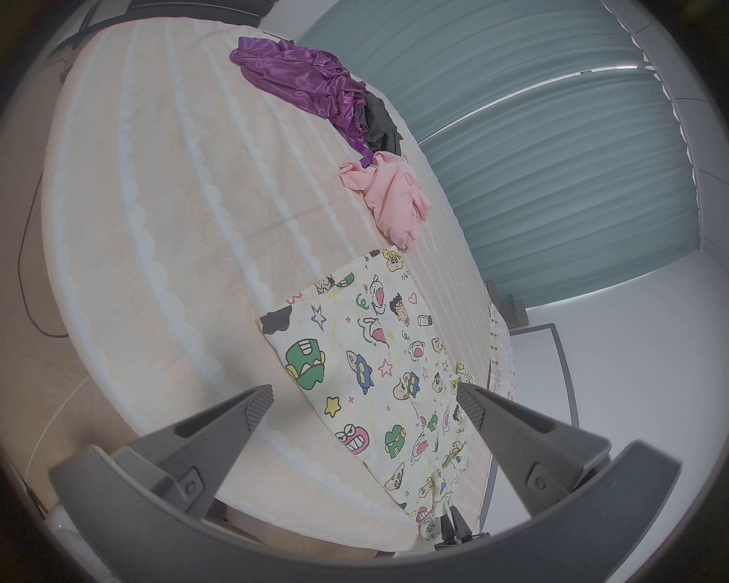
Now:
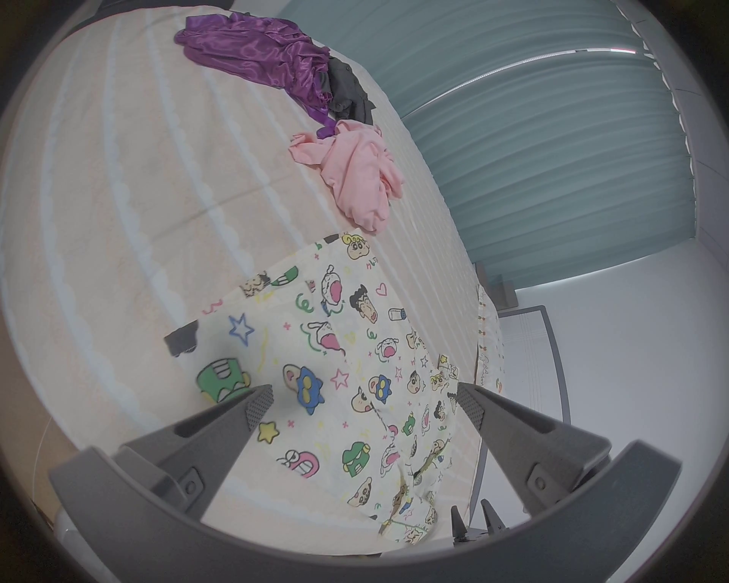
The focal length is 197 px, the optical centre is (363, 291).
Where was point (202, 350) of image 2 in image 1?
[292, 330]
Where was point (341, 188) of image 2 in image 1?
[381, 211]
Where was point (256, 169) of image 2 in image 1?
[318, 191]
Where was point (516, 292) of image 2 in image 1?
[526, 310]
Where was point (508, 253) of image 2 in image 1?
[518, 272]
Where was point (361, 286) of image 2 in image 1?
[397, 294]
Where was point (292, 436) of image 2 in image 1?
[351, 411]
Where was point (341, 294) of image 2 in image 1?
[383, 299]
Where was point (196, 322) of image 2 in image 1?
[289, 307]
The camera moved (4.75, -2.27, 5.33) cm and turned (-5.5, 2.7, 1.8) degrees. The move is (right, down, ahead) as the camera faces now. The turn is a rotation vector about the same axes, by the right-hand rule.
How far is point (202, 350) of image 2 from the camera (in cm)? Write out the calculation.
In image 1: (292, 330)
Lens distortion: too large to triangulate
Depth by eye ≈ 11.7 cm
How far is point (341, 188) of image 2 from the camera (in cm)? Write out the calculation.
In image 1: (381, 211)
Lens distortion: too large to triangulate
Depth by eye ≈ 28.9 cm
